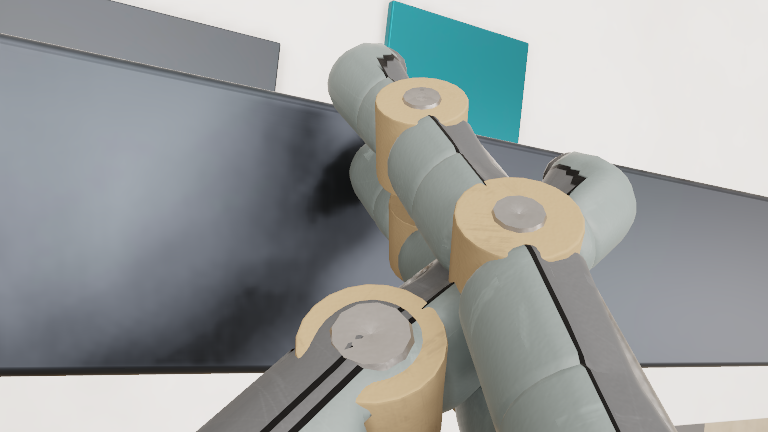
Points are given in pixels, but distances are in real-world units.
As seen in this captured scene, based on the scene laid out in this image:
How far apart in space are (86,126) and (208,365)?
45mm

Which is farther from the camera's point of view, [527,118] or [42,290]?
[527,118]

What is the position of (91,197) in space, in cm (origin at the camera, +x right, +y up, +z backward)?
(-4.7, 0.3, -10.7)

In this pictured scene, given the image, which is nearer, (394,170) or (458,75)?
(394,170)

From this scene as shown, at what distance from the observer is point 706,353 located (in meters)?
0.189

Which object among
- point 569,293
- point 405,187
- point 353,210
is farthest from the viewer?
point 353,210

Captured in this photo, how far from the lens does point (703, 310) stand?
7.40 inches

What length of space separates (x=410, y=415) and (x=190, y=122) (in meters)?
0.067

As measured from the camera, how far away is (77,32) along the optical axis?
515 millimetres

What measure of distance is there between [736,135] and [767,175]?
0.324 feet

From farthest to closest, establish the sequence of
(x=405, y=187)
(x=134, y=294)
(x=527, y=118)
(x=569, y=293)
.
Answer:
(x=527, y=118)
(x=134, y=294)
(x=405, y=187)
(x=569, y=293)

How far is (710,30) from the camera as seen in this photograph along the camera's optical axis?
0.929 metres

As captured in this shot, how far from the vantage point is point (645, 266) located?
175mm

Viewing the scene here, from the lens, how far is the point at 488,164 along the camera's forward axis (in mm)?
88

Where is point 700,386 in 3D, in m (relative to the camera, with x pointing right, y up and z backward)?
(0.447, -0.241, -0.947)

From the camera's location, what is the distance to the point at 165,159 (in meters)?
0.112

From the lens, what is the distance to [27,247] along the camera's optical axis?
10.2 centimetres

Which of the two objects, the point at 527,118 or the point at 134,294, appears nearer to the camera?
the point at 134,294

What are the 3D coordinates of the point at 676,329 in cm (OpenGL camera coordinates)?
(7.9, -3.1, -18.2)

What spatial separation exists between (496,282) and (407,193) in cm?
2.4

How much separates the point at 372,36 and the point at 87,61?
57.6 centimetres

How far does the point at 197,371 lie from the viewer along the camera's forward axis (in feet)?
0.383

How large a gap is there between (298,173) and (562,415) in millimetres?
78
